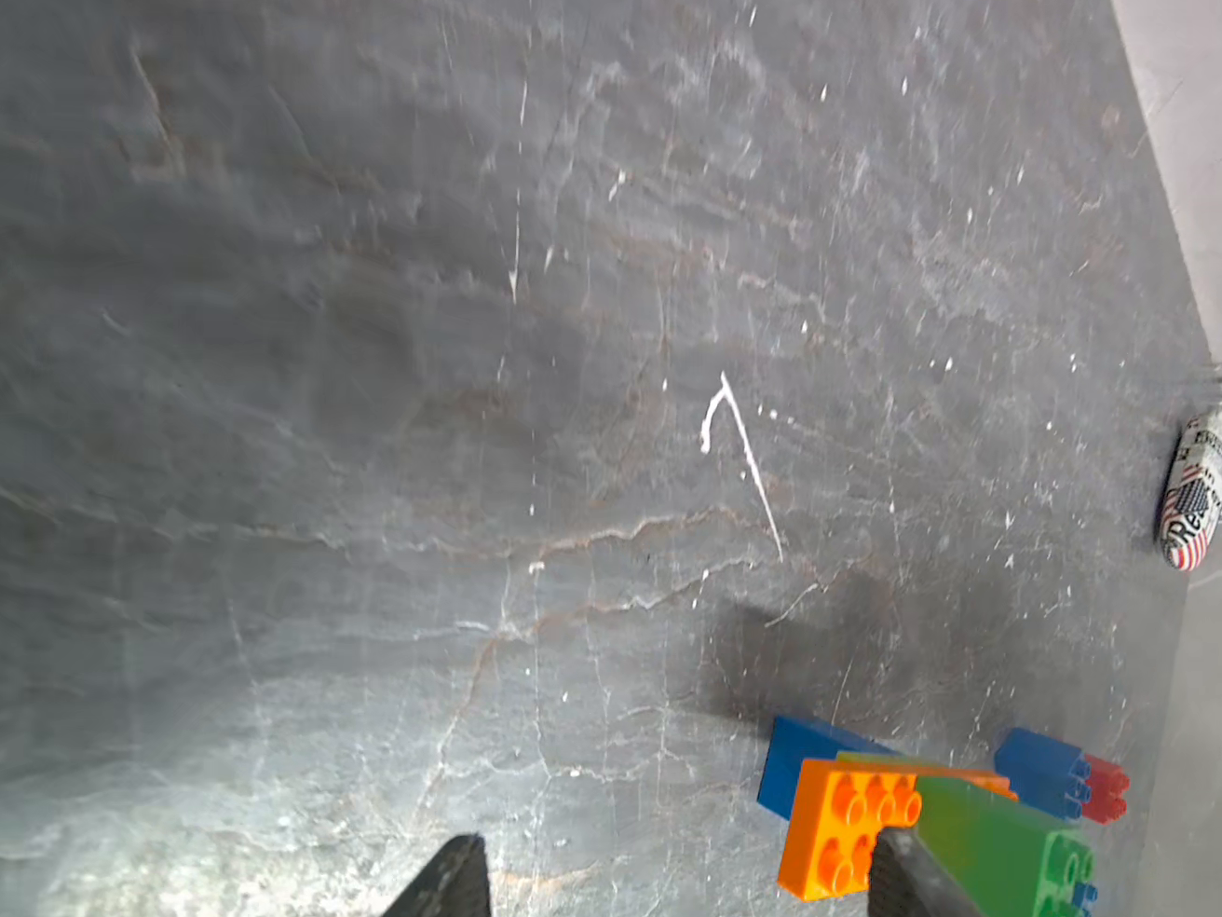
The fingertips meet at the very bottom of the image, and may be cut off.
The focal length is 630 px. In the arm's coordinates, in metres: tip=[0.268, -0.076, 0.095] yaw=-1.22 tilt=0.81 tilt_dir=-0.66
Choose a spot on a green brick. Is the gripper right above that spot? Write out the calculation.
Green brick: at (1018, 861)
Spot straight below the gripper: (459, 719)
Gap right in the picture ≈ 0.120 m
Gap up in the picture ≈ -0.044 m
Picture right, in the arm's axes = (cos(yaw), sin(yaw)) = (cos(-1.22), sin(-1.22)) = (0.344, -0.939)
Picture up, in the arm's axes = (-sin(yaw), cos(yaw)) = (0.939, 0.344)
Move = gap right * picture right + gap up * picture up = 0.120 * (0.344, -0.939) + (-0.044) * (0.939, 0.344) = (0.000, -0.128) m
Goal = tip + move = (0.268, -0.076) + (0.000, -0.128) = (0.268, -0.204) m
Length of the move = sqrt(0.000^2 + (-0.128)^2) = 0.128 m
Lined up (within 0.02 m)? 0.128 >= 0.02, so no
